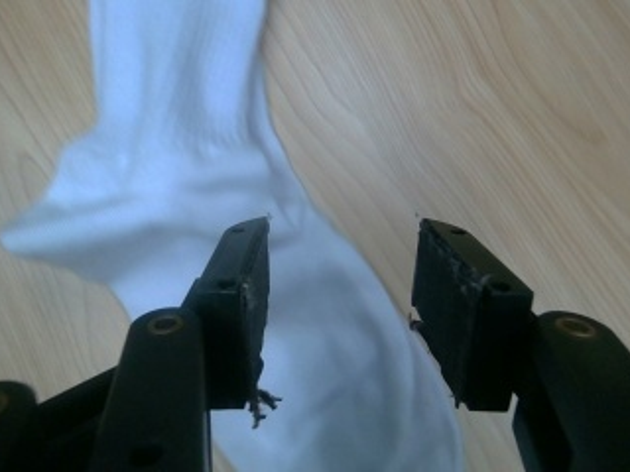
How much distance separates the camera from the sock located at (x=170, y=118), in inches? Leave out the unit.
6.9
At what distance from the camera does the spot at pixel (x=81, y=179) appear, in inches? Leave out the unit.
6.7
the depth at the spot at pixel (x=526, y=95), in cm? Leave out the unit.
19.8
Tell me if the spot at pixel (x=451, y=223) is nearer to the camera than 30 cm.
Yes.
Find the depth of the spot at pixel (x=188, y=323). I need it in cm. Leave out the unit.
7.0
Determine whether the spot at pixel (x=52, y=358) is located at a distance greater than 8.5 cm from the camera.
Yes.
